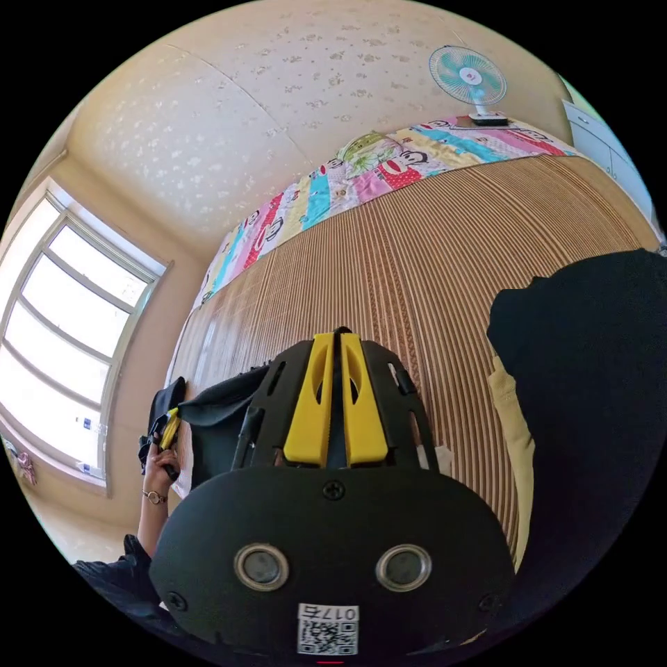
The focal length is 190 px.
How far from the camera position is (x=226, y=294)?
81.8 cm

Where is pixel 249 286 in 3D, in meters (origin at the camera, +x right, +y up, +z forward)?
(-0.335, 0.210, 0.700)

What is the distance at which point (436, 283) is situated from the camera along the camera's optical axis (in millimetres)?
314

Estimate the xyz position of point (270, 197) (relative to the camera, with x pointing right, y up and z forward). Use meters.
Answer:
(-0.488, 1.081, 1.200)

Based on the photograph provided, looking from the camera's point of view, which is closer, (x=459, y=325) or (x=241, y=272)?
(x=459, y=325)

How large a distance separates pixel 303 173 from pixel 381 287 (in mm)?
1280

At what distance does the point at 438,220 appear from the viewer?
36.4cm

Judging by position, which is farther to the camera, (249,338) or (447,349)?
(249,338)

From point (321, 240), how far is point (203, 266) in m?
1.703

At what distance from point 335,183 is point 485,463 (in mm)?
1107

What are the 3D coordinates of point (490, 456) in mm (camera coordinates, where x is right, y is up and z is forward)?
(196, -145, 172)

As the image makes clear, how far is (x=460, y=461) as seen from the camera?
18.8cm

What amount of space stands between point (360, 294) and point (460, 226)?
27.5 centimetres

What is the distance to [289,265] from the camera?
0.595 m

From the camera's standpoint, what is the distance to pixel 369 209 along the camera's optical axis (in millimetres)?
515

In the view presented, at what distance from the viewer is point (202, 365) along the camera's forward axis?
670 millimetres

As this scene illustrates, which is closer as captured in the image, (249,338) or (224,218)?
(249,338)

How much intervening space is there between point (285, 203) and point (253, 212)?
1.621 ft

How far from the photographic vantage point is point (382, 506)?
0.041 meters

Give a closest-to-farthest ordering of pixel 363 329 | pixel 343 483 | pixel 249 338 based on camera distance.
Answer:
pixel 343 483 < pixel 363 329 < pixel 249 338

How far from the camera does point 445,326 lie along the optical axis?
0.276m

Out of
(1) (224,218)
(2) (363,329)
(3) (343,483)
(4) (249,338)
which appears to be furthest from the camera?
(1) (224,218)

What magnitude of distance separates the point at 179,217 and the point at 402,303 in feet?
6.714
